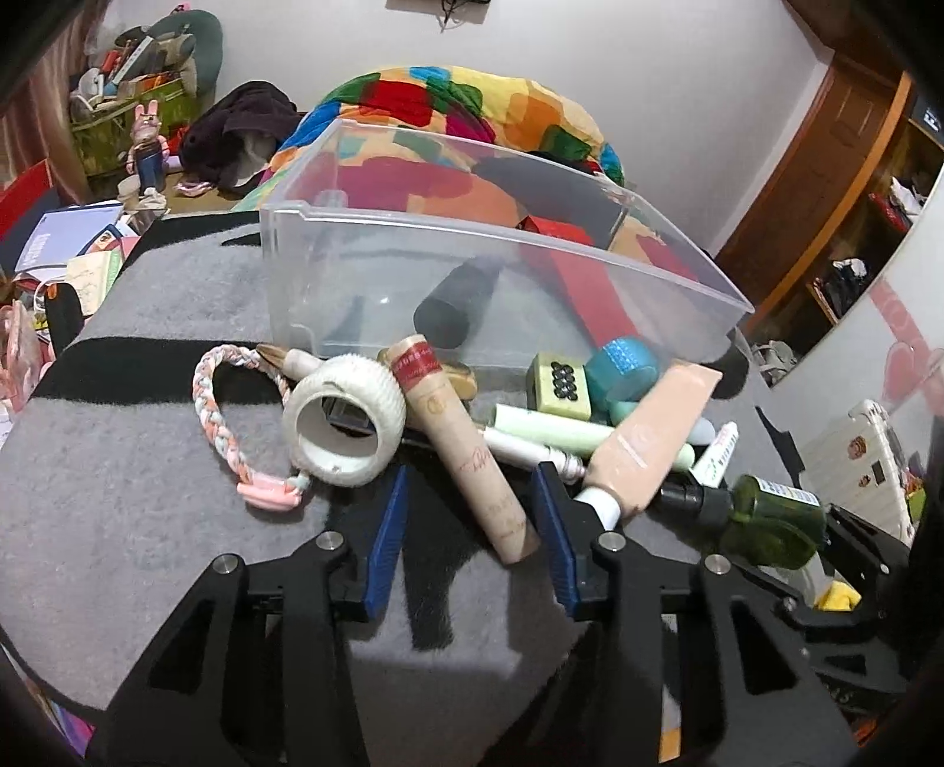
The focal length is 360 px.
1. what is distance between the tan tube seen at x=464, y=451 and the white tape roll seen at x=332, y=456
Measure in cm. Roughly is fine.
4
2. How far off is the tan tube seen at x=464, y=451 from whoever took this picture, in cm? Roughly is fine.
11
